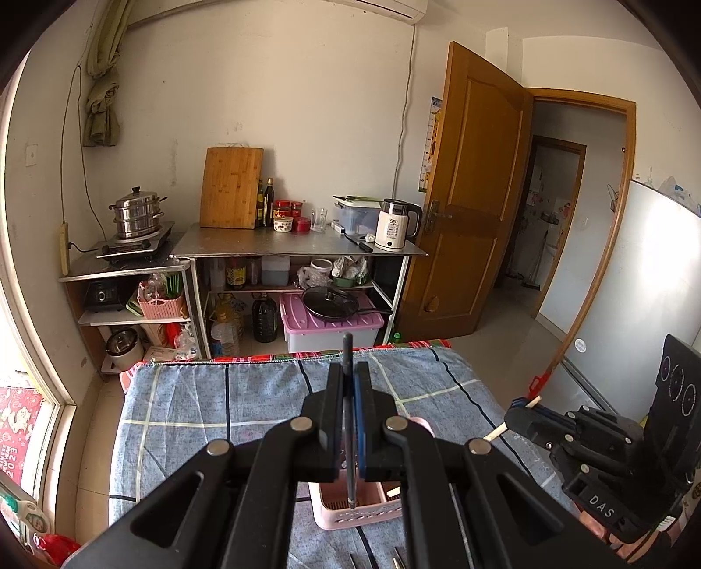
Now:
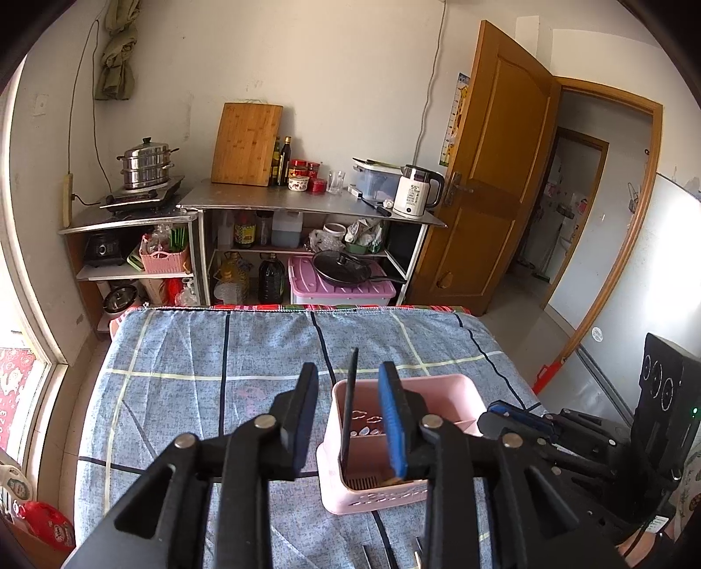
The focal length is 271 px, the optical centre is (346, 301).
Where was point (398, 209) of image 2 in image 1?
[379, 244]
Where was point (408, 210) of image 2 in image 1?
[389, 244]
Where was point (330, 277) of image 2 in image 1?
[319, 313]
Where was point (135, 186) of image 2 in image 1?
[128, 236]
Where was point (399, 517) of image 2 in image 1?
[379, 530]
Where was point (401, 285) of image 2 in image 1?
[389, 315]
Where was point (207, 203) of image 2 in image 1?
[198, 252]
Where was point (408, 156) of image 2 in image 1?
[387, 187]
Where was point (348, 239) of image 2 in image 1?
[335, 273]
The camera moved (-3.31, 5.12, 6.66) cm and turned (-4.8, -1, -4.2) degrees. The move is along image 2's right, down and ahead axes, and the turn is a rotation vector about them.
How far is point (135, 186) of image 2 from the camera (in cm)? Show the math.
Match in image 1: (128, 236)
Lens distortion: too large to triangulate
Estimated depth ≈ 79.6 cm
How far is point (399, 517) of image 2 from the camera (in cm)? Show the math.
Match in image 1: (379, 530)
Lens distortion: too large to triangulate
Estimated depth ≈ 23.3 cm
